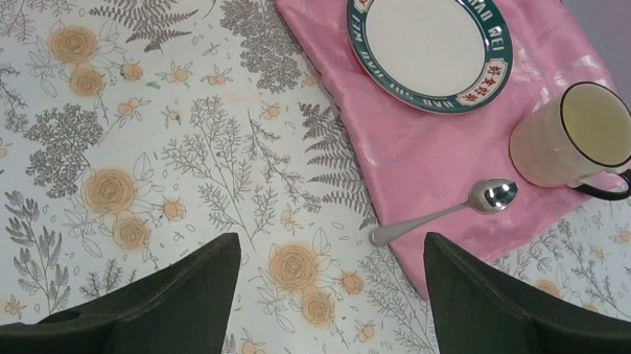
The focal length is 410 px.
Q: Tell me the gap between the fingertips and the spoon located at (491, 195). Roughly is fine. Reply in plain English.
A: My estimate: 316 millimeters.
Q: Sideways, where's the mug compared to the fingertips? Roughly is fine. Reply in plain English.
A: Around 231 millimeters right.
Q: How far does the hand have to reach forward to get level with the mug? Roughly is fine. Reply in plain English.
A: Approx. 204 millimeters.
